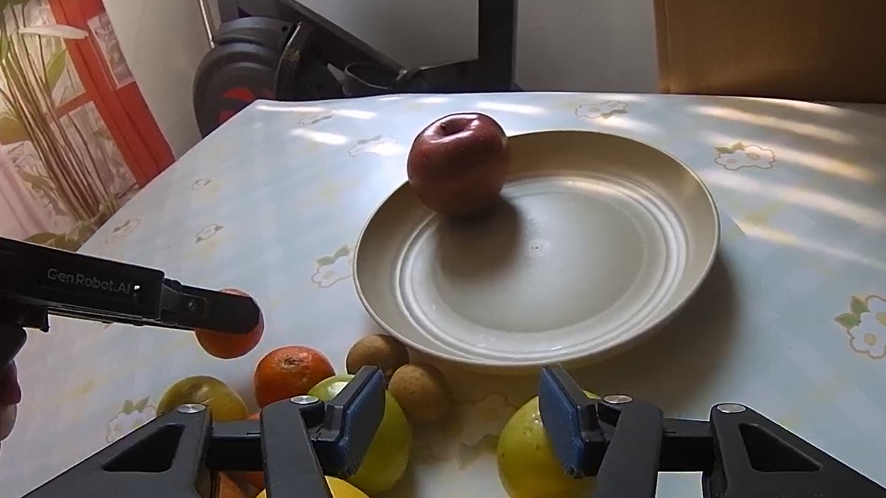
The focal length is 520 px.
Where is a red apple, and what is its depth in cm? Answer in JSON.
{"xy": [457, 172], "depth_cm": 29.1}
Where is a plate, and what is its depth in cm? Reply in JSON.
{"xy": [660, 213], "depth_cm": 28.3}
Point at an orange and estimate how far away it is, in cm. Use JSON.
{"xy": [232, 342], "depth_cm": 23.5}
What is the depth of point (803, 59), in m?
0.379
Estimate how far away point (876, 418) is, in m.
0.160
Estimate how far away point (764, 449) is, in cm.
7.5
